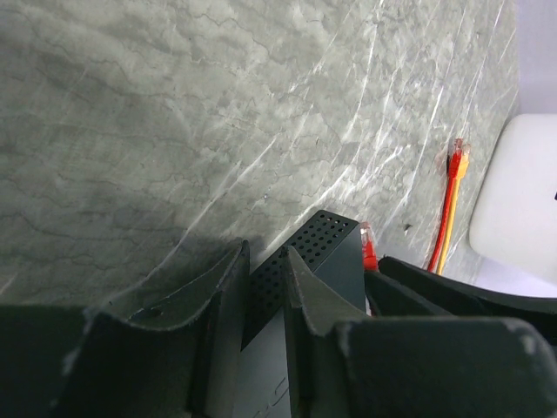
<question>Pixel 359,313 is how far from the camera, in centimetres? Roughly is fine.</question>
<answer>8</answer>
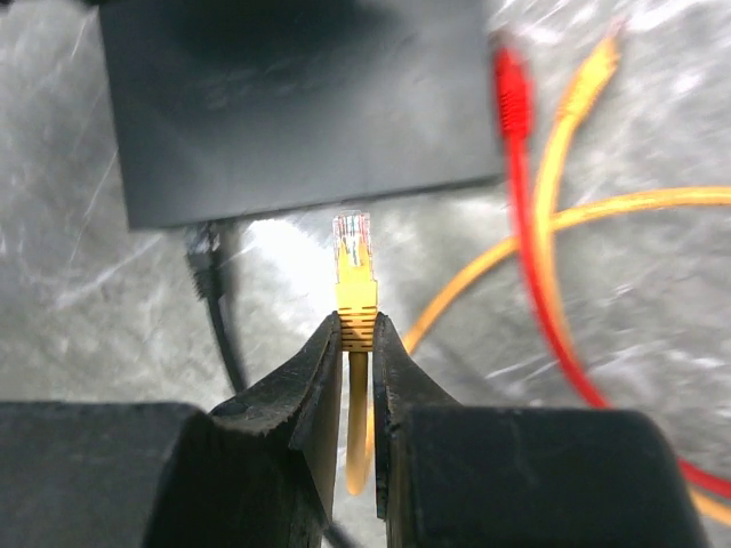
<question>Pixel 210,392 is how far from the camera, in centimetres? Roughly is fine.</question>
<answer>22</answer>
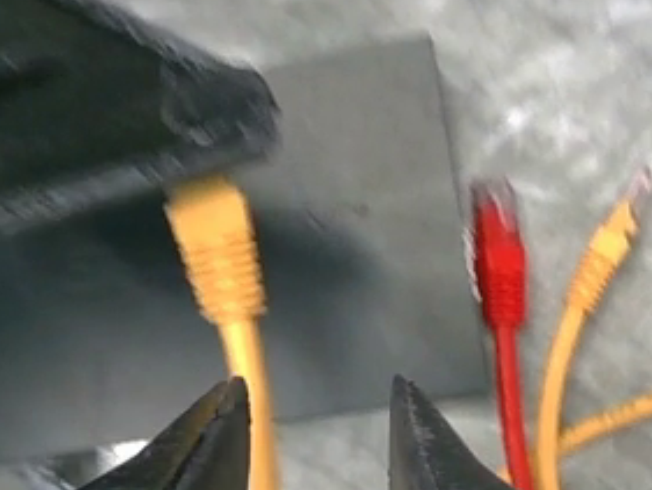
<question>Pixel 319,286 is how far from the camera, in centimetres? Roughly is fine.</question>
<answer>25</answer>
